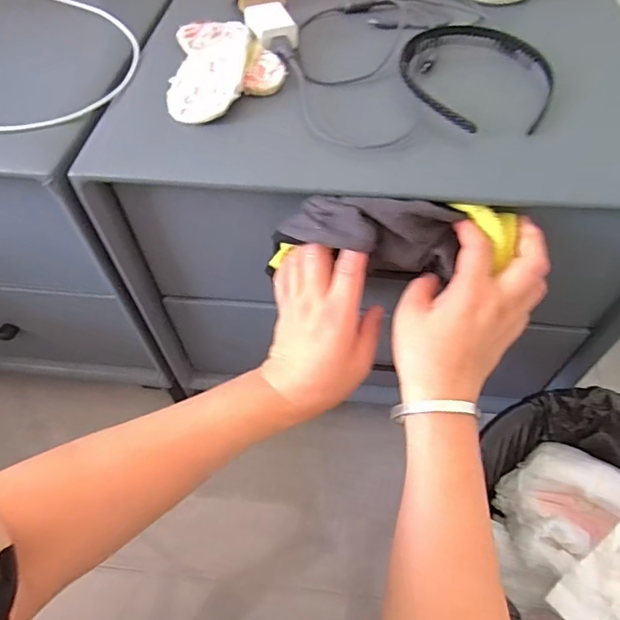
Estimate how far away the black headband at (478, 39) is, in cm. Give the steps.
Opposite edges: (401, 78), (554, 79)
True span: about 12.7 cm
Apparent span = sqrt((554 - 401)^2 + (79 - 78)^2) = 153 px
Focal length: about 470 px
Distance from the camera = focal length * true span / apparent span = 470 * 12.7 / 153 = 39.0 cm
